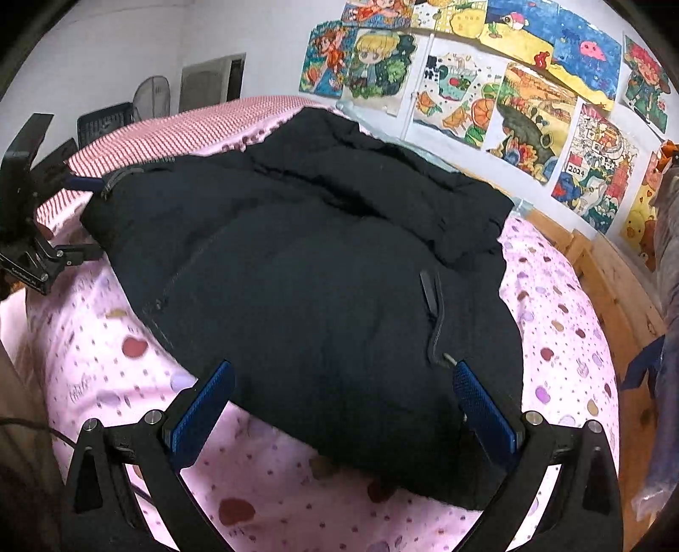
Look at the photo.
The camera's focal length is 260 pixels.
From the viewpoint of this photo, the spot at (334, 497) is 0.10 m away.
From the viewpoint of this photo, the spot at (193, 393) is 0.08 m away.
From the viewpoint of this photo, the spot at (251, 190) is 0.26 m away.
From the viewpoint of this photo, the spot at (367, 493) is 0.11 m away.
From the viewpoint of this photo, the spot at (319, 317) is 0.17 m away.
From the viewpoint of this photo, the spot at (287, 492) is 0.10 m away.
